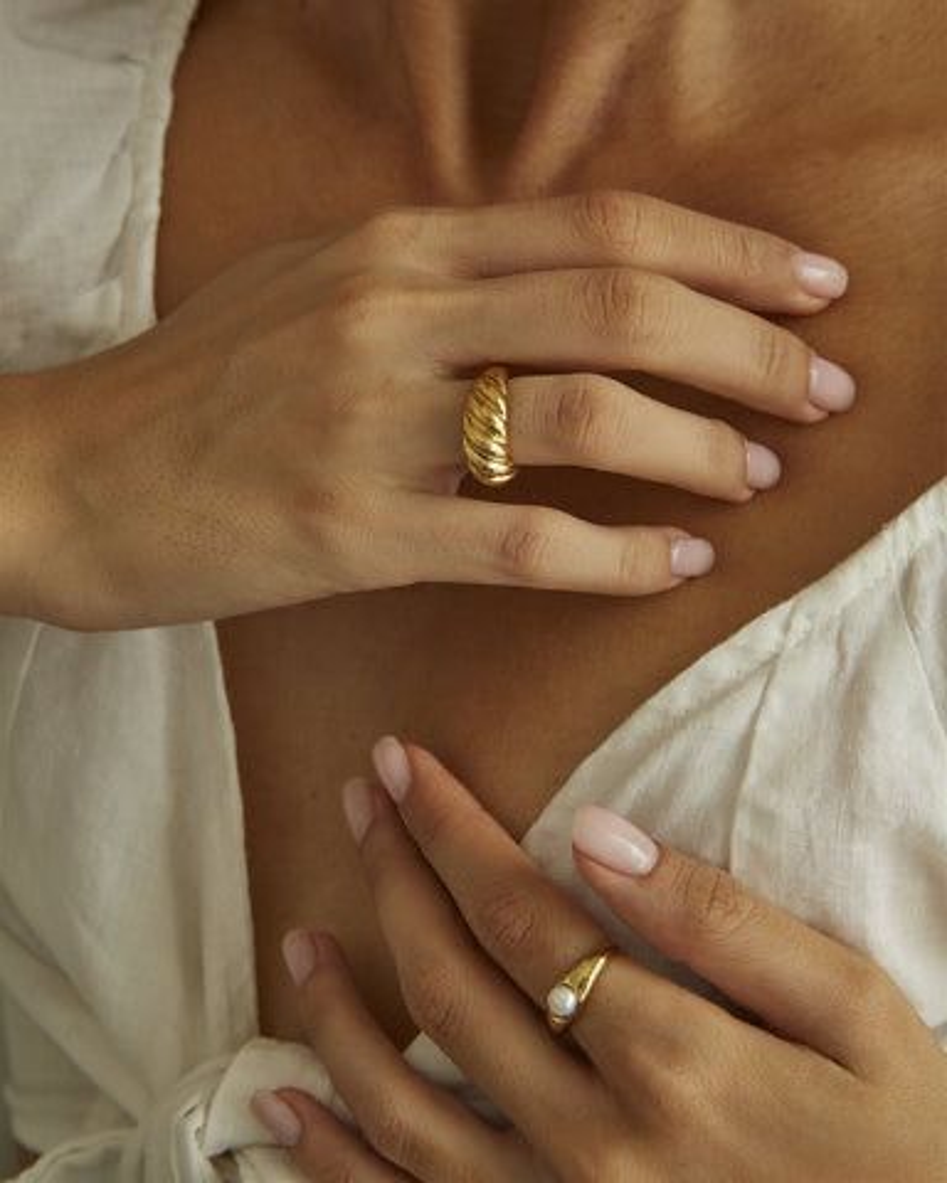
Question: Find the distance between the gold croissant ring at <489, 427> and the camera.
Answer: approx. 53.2 cm

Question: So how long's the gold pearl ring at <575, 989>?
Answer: approx. 1.9 cm

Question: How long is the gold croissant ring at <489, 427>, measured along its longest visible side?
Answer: approx. 2.2 cm

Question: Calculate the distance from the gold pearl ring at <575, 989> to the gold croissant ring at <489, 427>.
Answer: approx. 10.5 cm

